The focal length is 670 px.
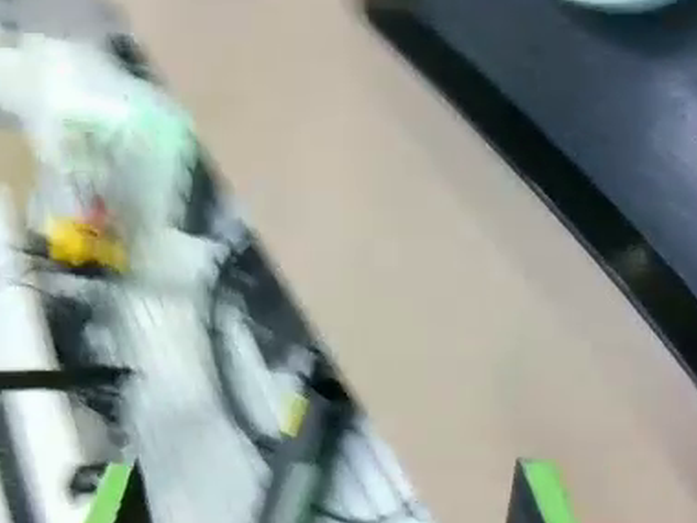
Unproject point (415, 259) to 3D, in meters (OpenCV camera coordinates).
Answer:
(0.036, -0.001, 0.361)

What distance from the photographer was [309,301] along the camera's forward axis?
16.28 inches

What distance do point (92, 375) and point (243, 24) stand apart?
1.272 ft

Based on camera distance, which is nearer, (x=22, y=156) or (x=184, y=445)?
(x=184, y=445)

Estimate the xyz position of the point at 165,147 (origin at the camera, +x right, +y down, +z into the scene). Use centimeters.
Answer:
(-22.5, -14.2, 79.6)

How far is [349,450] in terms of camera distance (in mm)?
570

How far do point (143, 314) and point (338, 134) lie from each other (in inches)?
19.46

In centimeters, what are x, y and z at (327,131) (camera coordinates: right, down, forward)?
(-1.3, -8.2, 41.3)

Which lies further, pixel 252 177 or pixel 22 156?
pixel 22 156

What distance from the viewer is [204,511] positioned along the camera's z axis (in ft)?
2.321

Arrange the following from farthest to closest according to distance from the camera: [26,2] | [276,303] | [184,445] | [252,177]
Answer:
[26,2], [184,445], [276,303], [252,177]

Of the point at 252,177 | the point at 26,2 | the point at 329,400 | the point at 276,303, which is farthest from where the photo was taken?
the point at 26,2

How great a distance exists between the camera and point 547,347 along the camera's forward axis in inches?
12.03

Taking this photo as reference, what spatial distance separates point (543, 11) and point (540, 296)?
0.464ft

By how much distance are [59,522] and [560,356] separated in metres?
0.798

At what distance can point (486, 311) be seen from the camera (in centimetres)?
32.9

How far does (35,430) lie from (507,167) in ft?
2.756

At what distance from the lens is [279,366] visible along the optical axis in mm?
629

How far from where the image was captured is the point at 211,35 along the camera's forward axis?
0.505m

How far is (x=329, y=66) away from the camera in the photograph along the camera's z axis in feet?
1.358

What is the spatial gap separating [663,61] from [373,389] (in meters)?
0.233

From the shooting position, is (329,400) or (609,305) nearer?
(609,305)

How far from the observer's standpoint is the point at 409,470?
353 mm
